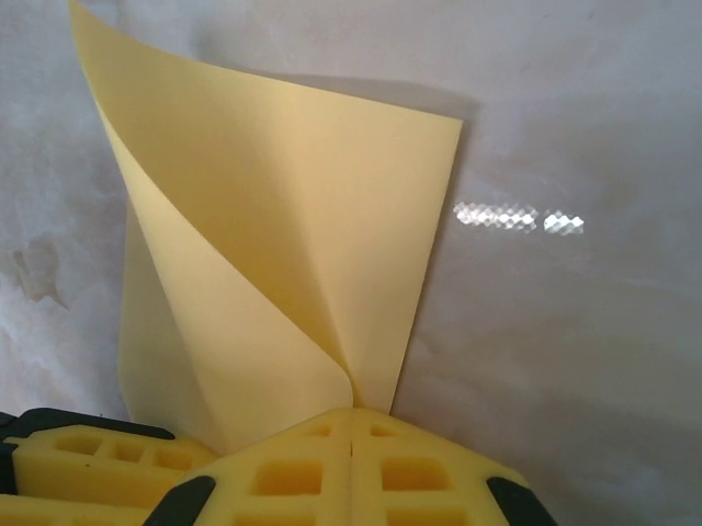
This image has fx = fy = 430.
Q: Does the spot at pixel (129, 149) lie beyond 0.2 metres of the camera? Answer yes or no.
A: No.
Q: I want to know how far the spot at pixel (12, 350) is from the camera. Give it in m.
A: 0.196 metres.
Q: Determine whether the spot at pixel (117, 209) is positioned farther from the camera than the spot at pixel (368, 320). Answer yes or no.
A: Yes.
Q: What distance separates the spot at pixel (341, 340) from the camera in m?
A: 0.089 metres.
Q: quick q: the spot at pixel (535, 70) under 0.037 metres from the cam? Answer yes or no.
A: No.
